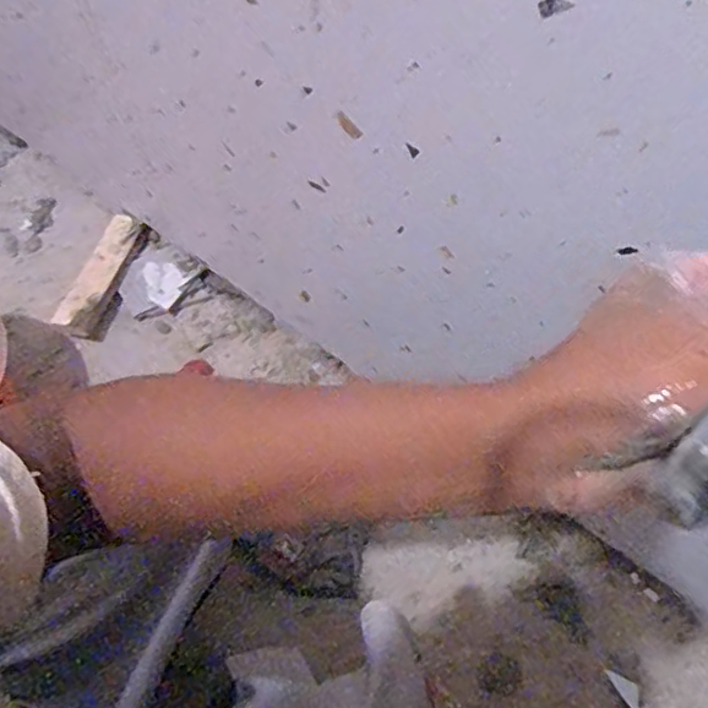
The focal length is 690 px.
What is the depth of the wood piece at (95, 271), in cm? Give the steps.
Edges: (134, 218), (69, 334)
Real size: about 17.8 cm
Size in the image = sqrt((134 - 69)^2 + (334 - 218)^2) = 133 px
Depth = focal length * real size / size in the image = 690 * 17.8 / 133 = 92.3 cm
